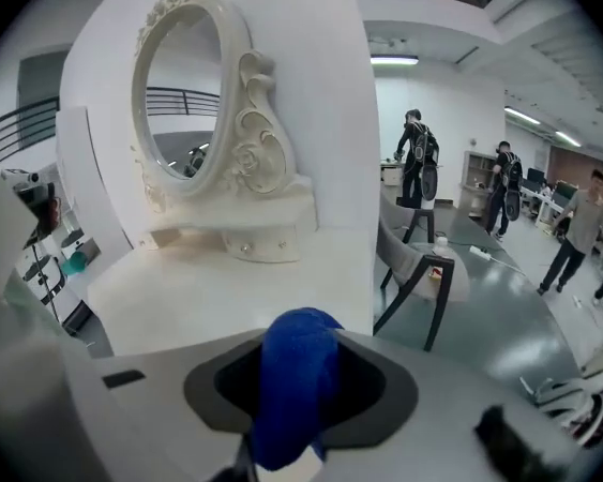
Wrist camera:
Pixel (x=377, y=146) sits 27.7cm from the camera.
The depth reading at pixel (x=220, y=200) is 41.4cm.
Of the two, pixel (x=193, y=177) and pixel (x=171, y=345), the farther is pixel (x=193, y=177).
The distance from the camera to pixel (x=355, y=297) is 21.4cm.
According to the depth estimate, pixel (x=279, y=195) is 35.3cm from the camera.
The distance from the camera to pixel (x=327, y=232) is 37.4cm.
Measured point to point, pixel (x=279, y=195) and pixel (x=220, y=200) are 18.5cm apart.
